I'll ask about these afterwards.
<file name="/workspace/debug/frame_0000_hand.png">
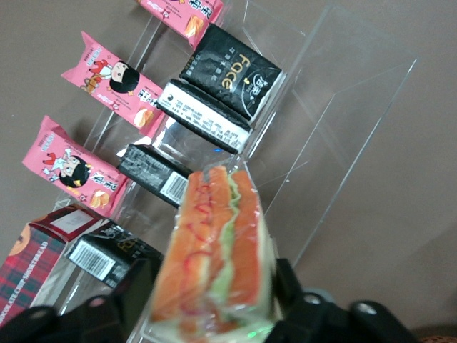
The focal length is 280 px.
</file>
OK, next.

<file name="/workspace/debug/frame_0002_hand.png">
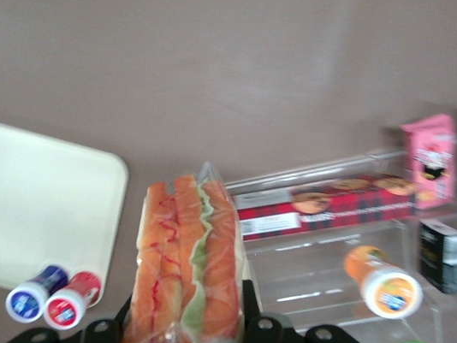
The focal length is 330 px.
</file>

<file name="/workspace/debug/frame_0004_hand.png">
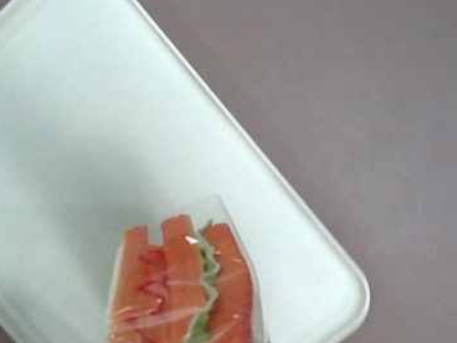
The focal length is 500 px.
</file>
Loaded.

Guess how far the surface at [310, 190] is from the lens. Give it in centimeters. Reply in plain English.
40.8 centimeters, roughly.
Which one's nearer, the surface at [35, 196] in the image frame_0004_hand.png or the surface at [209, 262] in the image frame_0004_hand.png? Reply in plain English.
It's the surface at [209, 262] in the image frame_0004_hand.png.
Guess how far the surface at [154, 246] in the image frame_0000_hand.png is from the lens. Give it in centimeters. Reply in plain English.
Roughly 36.3 centimeters.
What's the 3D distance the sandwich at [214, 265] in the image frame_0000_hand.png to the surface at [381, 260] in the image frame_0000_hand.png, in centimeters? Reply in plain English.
approx 33.5 centimeters
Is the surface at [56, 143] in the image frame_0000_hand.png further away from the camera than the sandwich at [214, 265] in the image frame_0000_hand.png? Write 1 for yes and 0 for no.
1
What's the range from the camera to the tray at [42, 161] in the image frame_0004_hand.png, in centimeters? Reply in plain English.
Its depth is about 41.9 centimeters.
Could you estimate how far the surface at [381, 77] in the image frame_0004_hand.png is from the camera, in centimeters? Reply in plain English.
40.3 centimeters from the camera.
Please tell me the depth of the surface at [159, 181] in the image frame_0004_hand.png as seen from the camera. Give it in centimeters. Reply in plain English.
It's roughly 41.3 centimeters from the lens.
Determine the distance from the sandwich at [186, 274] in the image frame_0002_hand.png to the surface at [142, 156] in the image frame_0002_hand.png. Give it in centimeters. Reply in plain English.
I'd say 40.2 centimeters.
